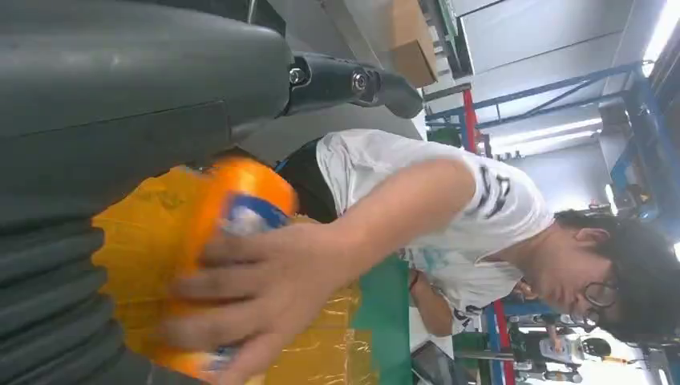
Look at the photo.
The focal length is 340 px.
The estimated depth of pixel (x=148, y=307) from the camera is 0.265 meters.
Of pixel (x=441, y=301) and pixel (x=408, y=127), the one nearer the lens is pixel (x=441, y=301).
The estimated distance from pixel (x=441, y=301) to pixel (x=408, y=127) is 0.671 meters.
